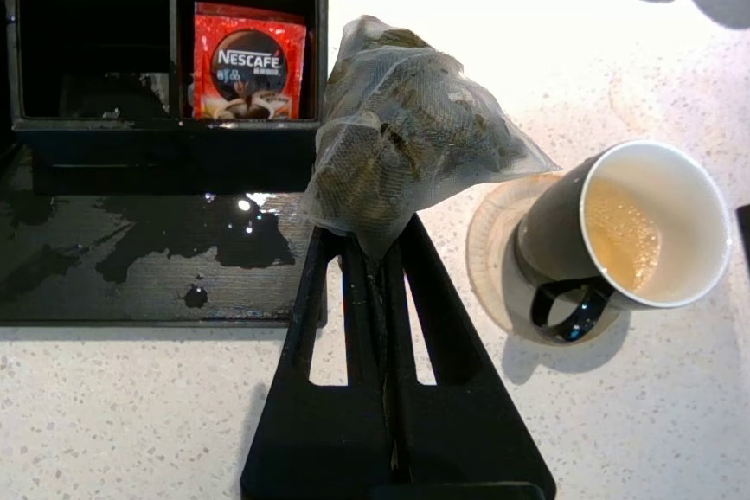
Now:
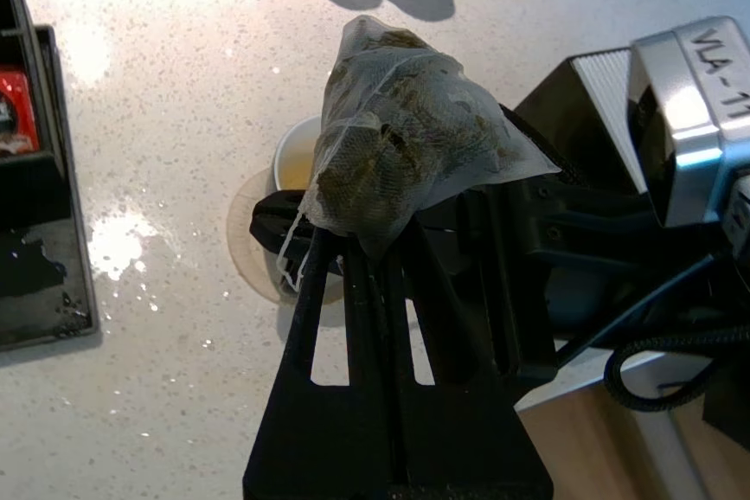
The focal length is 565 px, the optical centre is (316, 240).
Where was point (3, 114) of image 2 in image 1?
[272, 69]
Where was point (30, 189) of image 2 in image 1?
[278, 154]
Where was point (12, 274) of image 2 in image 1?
[244, 243]
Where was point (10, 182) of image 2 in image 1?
[270, 147]
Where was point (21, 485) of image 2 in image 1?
[223, 468]
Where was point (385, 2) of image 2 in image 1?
out of view
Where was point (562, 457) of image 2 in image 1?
out of view
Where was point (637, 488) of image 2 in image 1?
out of view
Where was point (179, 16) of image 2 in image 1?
out of view
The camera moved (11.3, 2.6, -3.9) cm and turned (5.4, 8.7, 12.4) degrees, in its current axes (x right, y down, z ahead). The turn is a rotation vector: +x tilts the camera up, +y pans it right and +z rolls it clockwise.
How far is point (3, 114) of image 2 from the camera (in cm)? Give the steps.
Same point in image 1: (272, 69)
Lens distortion: small
With the camera's turn undone = (272, 69) rotated by (-5.4, -8.7, -12.4) degrees = (156, 144)
Parallax in x = 156 - 3 = 153 px
Pixels from centre = 156 - 316 = -160 px
Depth = (focal length * move right - pixels from centre * move ahead) / parallax = (565 * 11.3 - (-160) * (-3.9)) / 153 = (6384.5 - 624) / 153 = 5760.5 / 153 = 37.7 cm
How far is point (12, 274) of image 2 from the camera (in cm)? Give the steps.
Same point in image 1: (244, 243)
Lens distortion: small
With the camera's turn undone = (244, 243) rotated by (-5.4, -8.7, -12.4) degrees = (163, 323)
Parallax in x = 163 - 12 = 151 px
Pixels from centre = 163 - 316 = -153 px
Depth = (focal length * move right - pixels from centre * move ahead) / parallax = (565 * 11.3 - (-153) * (-3.9)) / 151 = (6384.5 - 596.7) / 151 = 5787.8 / 151 = 38.3 cm
